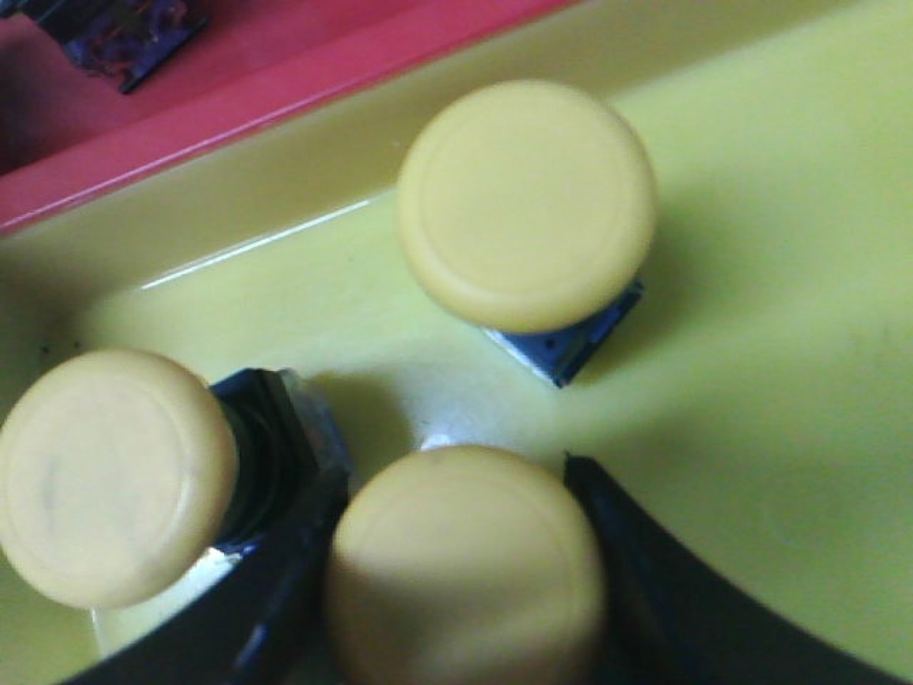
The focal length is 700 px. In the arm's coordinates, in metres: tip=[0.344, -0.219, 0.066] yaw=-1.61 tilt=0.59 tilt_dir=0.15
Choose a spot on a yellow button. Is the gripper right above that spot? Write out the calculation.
Yellow button: at (119, 463)
Where the gripper would land: (469, 519)
Error right in the picture ≈ -0.049 m
Error up in the picture ≈ 0.010 m
Picture right, in the arm's axes = (cos(yaw), sin(yaw)) = (cos(-1.61), sin(-1.61)) = (-0.039, -0.999)
Picture up, in the arm's axes = (-sin(yaw), cos(yaw)) = (0.999, -0.039)
Move = error right × picture right + error up × picture up = -0.049 × (-0.039, -0.999) + 0.010 × (0.999, -0.039) = (0.012, 0.049) m
Target = tip + move = (0.344, -0.219) + (0.012, 0.049) = (0.356, -0.170) m
Length of the move = √(0.012² + 0.049²) = 0.050 m
Lined up (within 0.02 m)? 0.050 ≥ 0.02, so no
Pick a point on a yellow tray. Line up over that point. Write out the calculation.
Yellow tray: at (746, 403)
Where the gripper would land: (469, 519)
Error right in the picture ≈ 0.059 m
Error up in the picture ≈ 0.023 m
Picture right, in the arm's axes = (cos(yaw), sin(yaw)) = (cos(-1.61), sin(-1.61)) = (-0.039, -0.999)
Picture up, in the arm's axes = (-sin(yaw), cos(yaw)) = (0.999, -0.039)
Move = error right × picture right + error up × picture up = 0.059 × (-0.039, -0.999) + 0.023 × (0.999, -0.039) = (0.021, -0.060) m
Target = tip + move = (0.344, -0.219) + (0.021, -0.060) = (0.365, -0.279) m
Length of the move = √(0.021² + (-0.060)²) = 0.064 m
Lined up before moving (within 0.02 m)? 0.064 ≥ 0.02, so no
